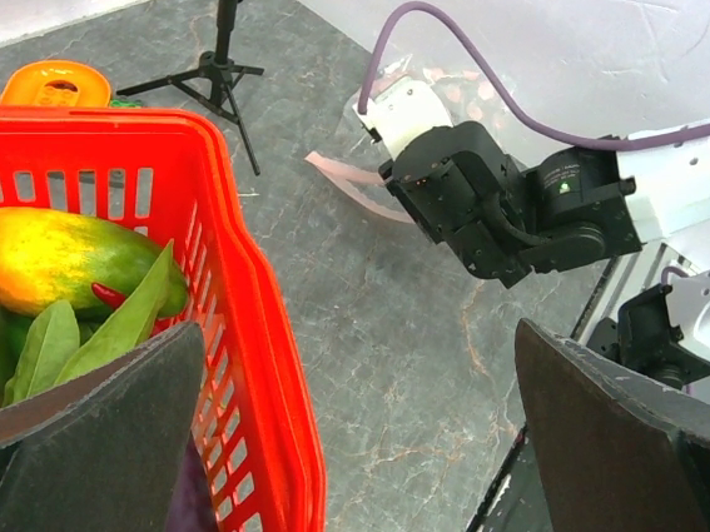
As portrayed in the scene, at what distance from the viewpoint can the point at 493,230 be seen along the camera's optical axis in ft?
1.27

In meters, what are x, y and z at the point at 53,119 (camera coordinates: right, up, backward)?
(-0.151, 0.073, -0.272)

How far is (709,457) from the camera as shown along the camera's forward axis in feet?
0.21

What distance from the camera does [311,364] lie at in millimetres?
504

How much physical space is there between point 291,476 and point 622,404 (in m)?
0.15

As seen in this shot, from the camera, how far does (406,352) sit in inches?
21.31

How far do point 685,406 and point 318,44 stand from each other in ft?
2.61

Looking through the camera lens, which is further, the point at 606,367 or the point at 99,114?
the point at 99,114

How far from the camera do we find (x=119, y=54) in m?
0.66

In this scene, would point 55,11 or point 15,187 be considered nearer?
point 15,187

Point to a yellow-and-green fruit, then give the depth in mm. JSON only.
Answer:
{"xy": [64, 258], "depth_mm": 283}

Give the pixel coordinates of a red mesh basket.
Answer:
(239, 289)

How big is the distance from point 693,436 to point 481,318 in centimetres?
53.1

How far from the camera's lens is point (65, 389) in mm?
98

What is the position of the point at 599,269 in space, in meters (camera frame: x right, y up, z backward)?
(0.318, -0.005, -0.698)

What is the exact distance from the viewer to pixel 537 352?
0.421ft

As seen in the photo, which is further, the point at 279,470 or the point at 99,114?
the point at 99,114

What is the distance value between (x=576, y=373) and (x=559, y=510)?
0.03m

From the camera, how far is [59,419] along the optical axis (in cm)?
8.3
